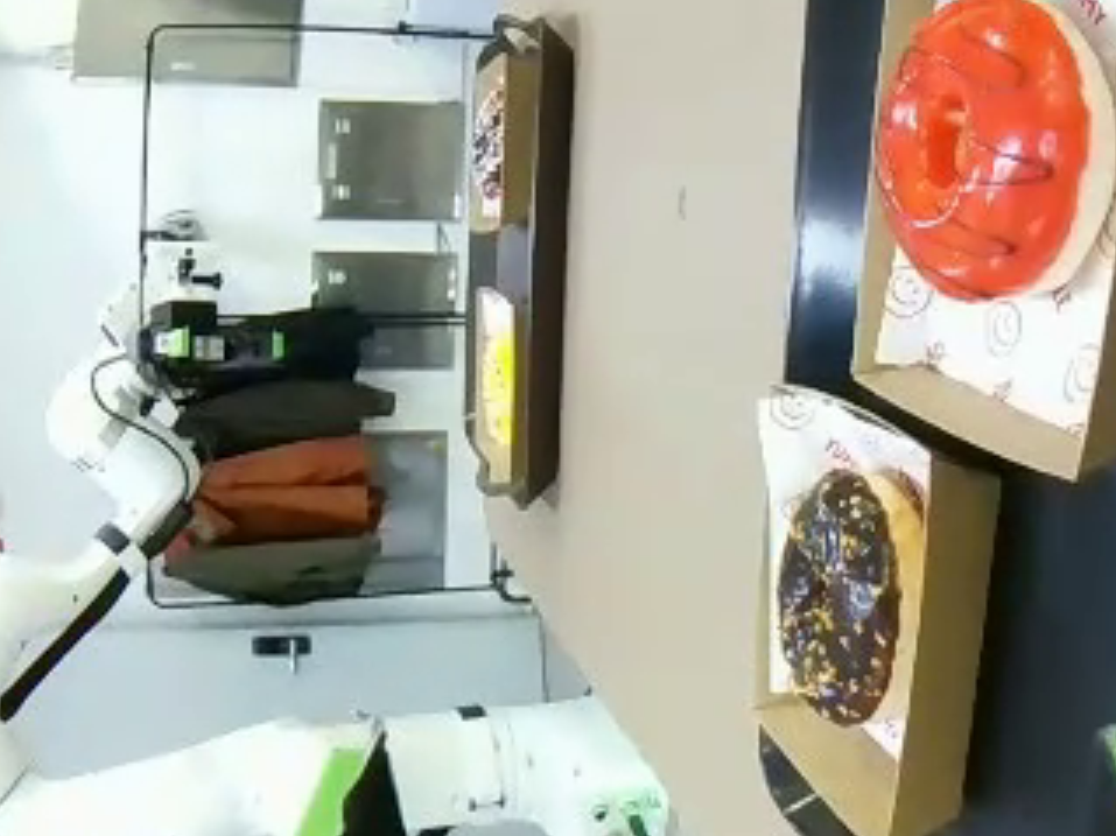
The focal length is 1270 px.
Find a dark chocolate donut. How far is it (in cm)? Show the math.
Location: (841, 561)
Endpoints: (839, 470), (839, 722)
Span in pixels = 722 - 470 = 252 px
True span ~ 9.3 cm
Distance from the camera = focal length * true span / span in pixels = 1270 * 9.3 / 252 = 46.9 cm
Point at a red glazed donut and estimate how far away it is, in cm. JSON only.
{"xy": [998, 145], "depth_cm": 34.1}
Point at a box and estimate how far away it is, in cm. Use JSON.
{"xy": [890, 774], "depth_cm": 42.7}
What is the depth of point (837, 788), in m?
0.46
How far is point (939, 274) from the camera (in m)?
0.37
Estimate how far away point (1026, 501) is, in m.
0.40
